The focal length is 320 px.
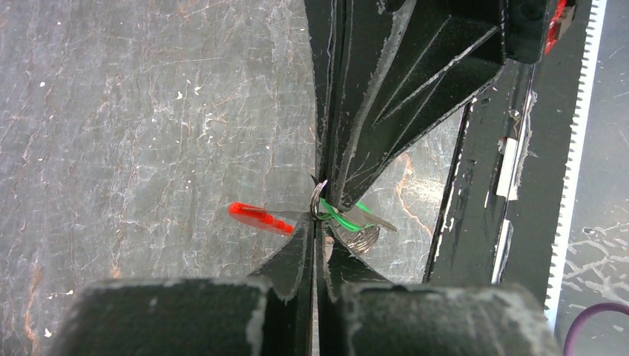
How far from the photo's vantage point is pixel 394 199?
1.186ft

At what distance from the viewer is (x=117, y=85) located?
1.402 feet

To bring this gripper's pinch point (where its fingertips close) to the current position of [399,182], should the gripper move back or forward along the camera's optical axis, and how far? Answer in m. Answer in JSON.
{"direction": "forward", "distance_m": 0.216}

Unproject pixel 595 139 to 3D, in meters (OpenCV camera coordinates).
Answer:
(0.310, -0.045, 0.355)

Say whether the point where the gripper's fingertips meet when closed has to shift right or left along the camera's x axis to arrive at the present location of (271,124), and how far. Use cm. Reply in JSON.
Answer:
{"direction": "left", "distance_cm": 5.8}

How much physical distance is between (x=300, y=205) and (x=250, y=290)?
1.105 feet

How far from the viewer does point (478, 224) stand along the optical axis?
1.136ft

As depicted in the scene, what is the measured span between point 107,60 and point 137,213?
0.740 ft

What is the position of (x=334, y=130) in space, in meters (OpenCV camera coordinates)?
(0.005, -0.016, 0.105)

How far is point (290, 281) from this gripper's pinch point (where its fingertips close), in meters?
0.075

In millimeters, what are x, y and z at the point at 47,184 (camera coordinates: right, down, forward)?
(-346, 7, 402)

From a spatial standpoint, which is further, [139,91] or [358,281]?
[139,91]

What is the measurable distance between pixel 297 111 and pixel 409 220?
0.186 m

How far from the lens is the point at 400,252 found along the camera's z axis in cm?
34.8

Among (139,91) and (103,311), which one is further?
(139,91)

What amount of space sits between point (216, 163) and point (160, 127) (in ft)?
0.304

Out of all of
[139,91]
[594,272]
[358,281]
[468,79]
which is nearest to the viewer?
[358,281]

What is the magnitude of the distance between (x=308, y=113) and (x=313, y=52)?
300mm

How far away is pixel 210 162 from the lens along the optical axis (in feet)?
1.280

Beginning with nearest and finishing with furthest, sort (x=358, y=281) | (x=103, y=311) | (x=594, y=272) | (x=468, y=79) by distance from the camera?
(x=103, y=311) → (x=358, y=281) → (x=468, y=79) → (x=594, y=272)

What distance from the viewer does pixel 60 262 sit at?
0.377 m

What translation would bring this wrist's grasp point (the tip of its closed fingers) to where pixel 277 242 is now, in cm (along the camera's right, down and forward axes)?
(-4.6, 5.3, 21.2)

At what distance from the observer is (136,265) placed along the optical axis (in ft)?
1.208

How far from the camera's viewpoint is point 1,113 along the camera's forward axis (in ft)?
1.418

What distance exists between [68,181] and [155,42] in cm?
21.5

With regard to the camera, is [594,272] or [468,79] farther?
[594,272]

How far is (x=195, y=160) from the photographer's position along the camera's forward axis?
0.393 metres
